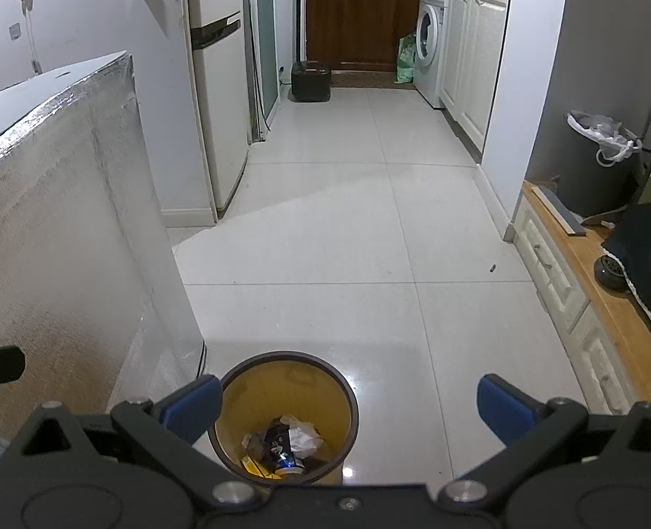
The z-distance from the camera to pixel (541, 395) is 35 in.
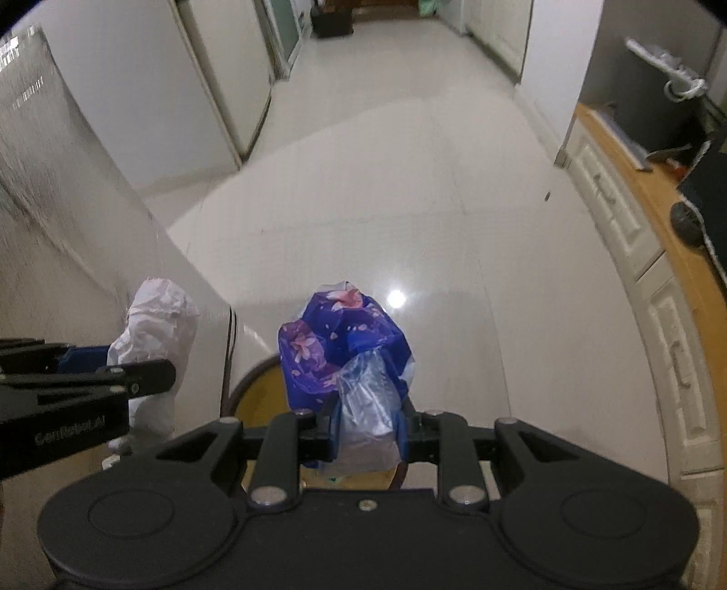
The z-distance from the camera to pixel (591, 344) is 26 in.
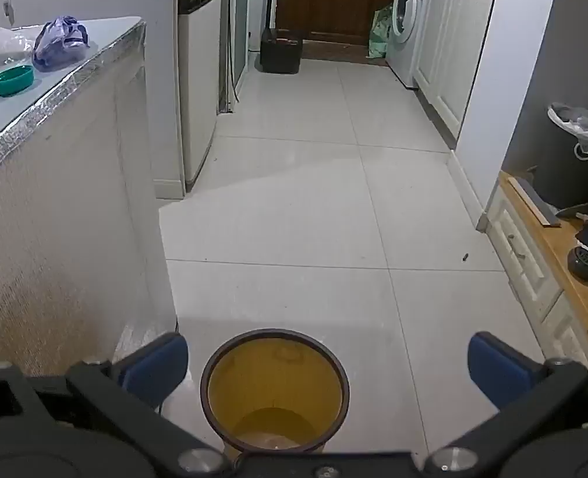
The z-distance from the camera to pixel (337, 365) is 29 in.
